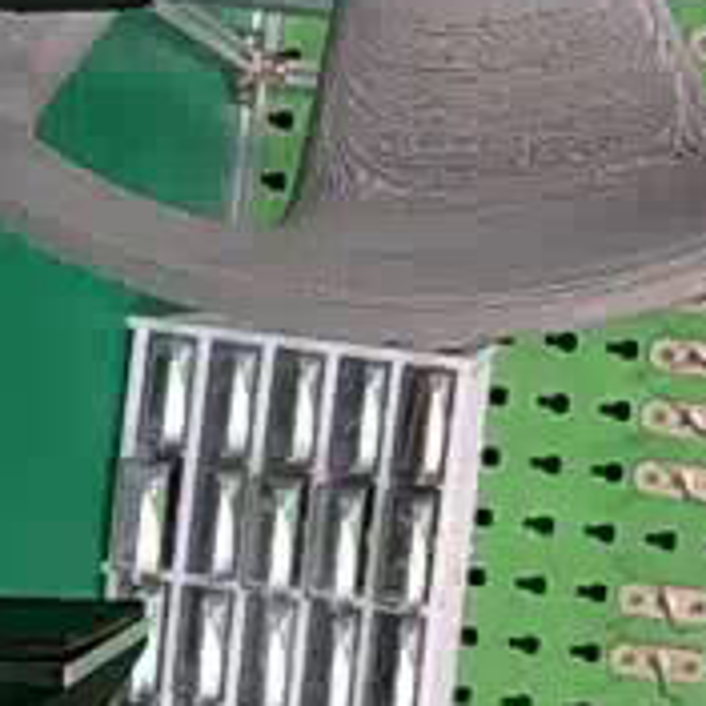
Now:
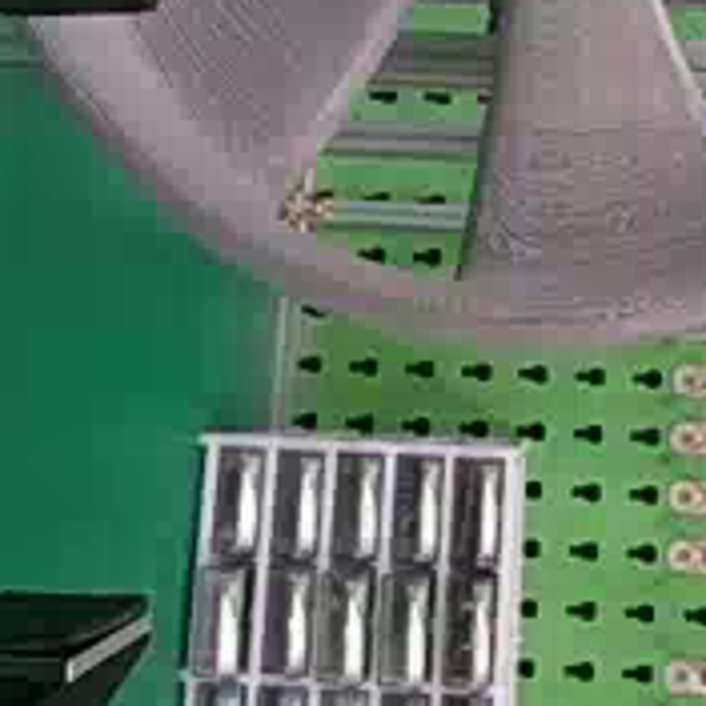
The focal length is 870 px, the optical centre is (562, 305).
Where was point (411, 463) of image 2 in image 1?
[354, 366]
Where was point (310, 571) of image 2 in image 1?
[241, 472]
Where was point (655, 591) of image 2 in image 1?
[620, 511]
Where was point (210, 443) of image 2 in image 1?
[138, 327]
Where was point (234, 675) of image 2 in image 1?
[156, 573]
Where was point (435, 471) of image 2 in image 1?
[380, 377]
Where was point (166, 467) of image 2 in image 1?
[90, 344]
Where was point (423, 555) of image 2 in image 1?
[361, 467]
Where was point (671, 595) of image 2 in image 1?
[636, 516]
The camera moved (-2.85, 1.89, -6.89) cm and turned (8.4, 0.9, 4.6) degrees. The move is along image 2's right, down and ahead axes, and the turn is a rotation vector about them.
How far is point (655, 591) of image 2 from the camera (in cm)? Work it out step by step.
Match in image 1: (620, 511)
Lens distortion: small
Corrected for the turn = (620, 511) rotated by (-8.4, -0.9, -4.6) degrees = (631, 646)
Parallax in y = 646 - 591 = 55 px
Pixels from centre = 646 - 305 = 341 px
Depth = (focal length * move down - pixels from centre * move ahead) / parallax = (870 * 1.89 - 341 * (-6.89)) / 55 = (1644.3 - (-2349.49)) / 55 = 3993.79 / 55 = 72.6 cm
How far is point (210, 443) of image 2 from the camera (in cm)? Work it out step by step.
Match in image 1: (138, 327)
Lens distortion: small
Corrected for the turn = (138, 327) rotated by (-8.4, -0.9, -4.6) degrees = (122, 492)
Parallax in x = 122 - 210 = -88 px
Pixels from centre = 122 - 562 = -440 px
Depth = (focal length * move right - pixels from centre * move ahead) / parallax = (870 * (-2.85) - (-440) * (-6.89)) / (-88) = (-2479.5 - 3031.6) / (-88) = -5511.1 / (-88) = 62.6 cm
